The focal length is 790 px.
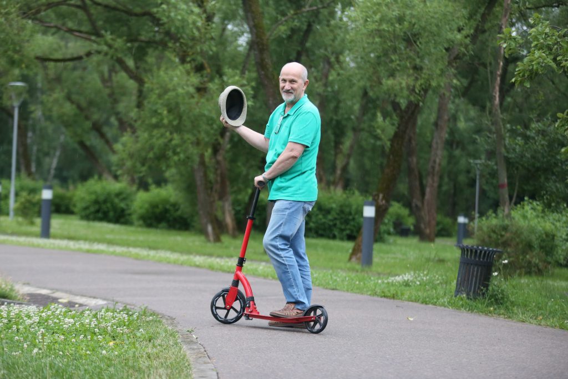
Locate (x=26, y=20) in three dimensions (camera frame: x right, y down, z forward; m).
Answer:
(-6.02, -3.96, 18.36)

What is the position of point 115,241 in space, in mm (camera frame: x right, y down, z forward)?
(-4476, 1367, 20812)

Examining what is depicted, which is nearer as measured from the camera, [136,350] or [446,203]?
[136,350]

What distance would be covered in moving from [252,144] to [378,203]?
987 cm

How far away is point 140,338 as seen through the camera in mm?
5750

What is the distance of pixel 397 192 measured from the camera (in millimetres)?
47500

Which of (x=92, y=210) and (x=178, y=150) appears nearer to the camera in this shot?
(x=178, y=150)

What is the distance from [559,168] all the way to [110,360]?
11.0 meters

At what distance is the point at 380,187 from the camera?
53.3 ft

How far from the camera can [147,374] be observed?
176 inches

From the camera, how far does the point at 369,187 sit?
44.8m

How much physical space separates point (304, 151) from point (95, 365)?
2443 mm

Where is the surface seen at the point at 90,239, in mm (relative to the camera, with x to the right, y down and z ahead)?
(-5146, 1329, 20906)

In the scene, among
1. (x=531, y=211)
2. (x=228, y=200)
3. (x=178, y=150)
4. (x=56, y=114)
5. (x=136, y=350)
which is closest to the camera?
(x=136, y=350)

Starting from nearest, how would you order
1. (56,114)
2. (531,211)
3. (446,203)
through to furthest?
(531,211) → (56,114) → (446,203)

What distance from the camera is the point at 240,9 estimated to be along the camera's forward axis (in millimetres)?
23344

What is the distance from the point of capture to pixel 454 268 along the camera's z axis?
1209cm

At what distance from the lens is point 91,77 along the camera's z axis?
42.3 metres

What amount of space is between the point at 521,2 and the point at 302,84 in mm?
8029

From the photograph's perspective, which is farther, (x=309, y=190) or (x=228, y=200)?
(x=228, y=200)

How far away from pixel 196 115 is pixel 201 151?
1329mm

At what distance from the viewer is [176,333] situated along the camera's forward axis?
6.10 m

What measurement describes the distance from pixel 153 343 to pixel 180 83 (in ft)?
43.3
